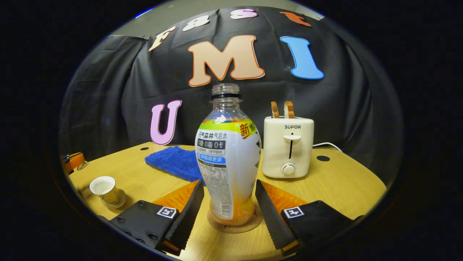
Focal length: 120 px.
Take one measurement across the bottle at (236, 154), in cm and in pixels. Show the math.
Actual span ≈ 5.8 cm
Edge pixels: (195, 153), (260, 155)
Span in the image = √((260 − 195)² + (155 − 153)²) = 65 px
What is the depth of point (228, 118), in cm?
9.9
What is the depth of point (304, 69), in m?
0.39
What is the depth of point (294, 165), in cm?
25.4
